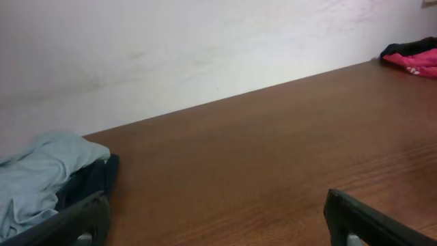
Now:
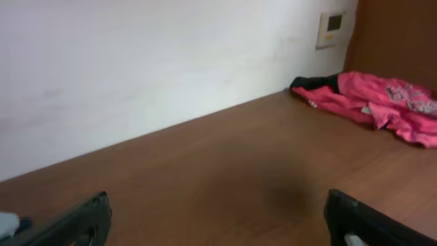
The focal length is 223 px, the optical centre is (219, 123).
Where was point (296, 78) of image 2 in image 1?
[389, 45]
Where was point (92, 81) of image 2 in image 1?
[171, 45]
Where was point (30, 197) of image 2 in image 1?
[121, 141]
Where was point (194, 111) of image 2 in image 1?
[265, 79]
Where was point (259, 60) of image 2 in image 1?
[341, 23]
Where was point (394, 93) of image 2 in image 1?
out of view
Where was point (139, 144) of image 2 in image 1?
[210, 108]
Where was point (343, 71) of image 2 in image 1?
out of view
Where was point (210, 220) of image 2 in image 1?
[278, 171]
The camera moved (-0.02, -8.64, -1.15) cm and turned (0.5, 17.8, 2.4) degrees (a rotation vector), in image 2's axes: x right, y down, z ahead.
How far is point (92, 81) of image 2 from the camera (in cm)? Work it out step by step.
In image 1: (171, 45)
Lens distortion: small
Corrected for the turn = (171, 45) rotated by (-0.5, -17.8, -2.4) degrees = (87, 41)
Parallax in y = 41 − 81 = -40 px
Pixels from centre = 41 − 123 = -82 px
Depth = (focal length × move down − pixels from centre × move ahead) / parallax = (223 × (-8.64) − (-82) × (-1.15)) / (-40) = (-1926.72 − 94.3) / (-40) = -2021.02 / (-40) = 50.5 cm
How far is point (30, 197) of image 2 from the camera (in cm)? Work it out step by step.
In image 1: (121, 141)
Lens distortion: small
Corrected for the turn = (121, 141) rotated by (-0.5, -17.8, -2.4) degrees = (23, 154)
Parallax in y = 154 − 197 = -43 px
Pixels from centre = 154 − 123 = 31 px
Depth = (focal length × move down − pixels from centre × move ahead) / parallax = (223 × (-8.64) − 31 × (-1.15)) / (-43) = (-1926.72 − (-35.65)) / (-43) = -1891.07 / (-43) = 44.0 cm
